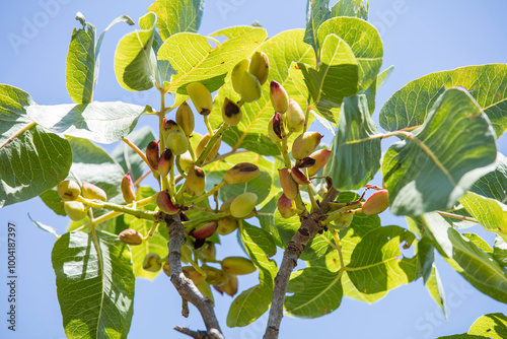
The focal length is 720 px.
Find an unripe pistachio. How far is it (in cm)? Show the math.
Pixel: (241, 173)
Edge pixels: (223, 178), (260, 170)
Span in the image = sqrt((260 - 223)**2 + (178 - 170)**2) = 38 px
Real span ~ 2.1 cm
Depth = focal length * real span / span in the image = 720 * 2.1 / 38 = 39.8 cm
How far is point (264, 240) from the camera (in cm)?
42.1
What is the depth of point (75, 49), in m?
0.397
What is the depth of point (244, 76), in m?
0.373
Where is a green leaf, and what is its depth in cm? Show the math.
Pixel: (263, 106)
Edge pixels: (234, 148), (302, 29)
Span in the image = sqrt((302 - 234)**2 + (148 - 29)**2) = 137 px
Real span ~ 8.0 cm
Depth = focal length * real span / span in the image = 720 * 8.0 / 137 = 42.0 cm
